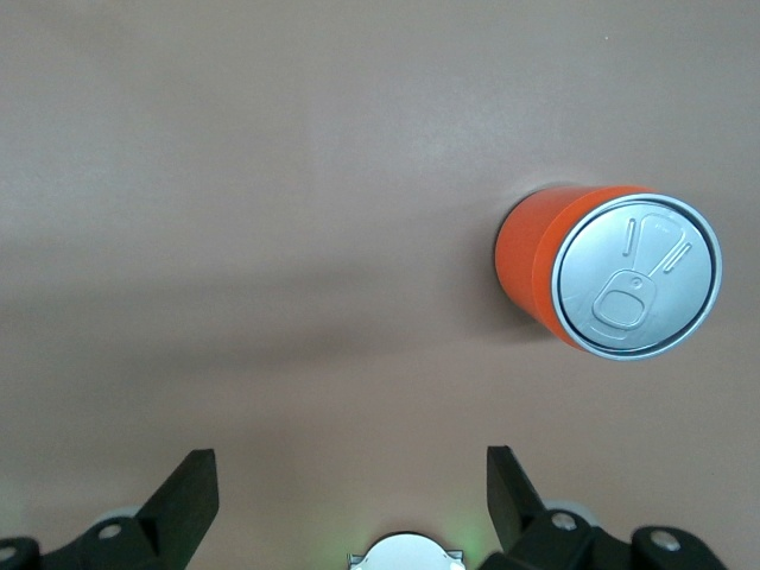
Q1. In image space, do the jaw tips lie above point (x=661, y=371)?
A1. No.

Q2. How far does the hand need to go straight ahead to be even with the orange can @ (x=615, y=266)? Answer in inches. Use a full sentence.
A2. The forward offset of the orange can @ (x=615, y=266) from the gripper's fingertips along the gripper's axis is 10.9 inches.

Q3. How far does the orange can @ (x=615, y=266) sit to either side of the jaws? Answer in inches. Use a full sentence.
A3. To line the gripper up with the orange can @ (x=615, y=266), it needs to move 9.3 inches right.

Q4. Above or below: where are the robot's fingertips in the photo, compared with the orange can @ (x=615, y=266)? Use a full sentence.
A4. In the photo, the robot's fingertips are below the orange can @ (x=615, y=266).

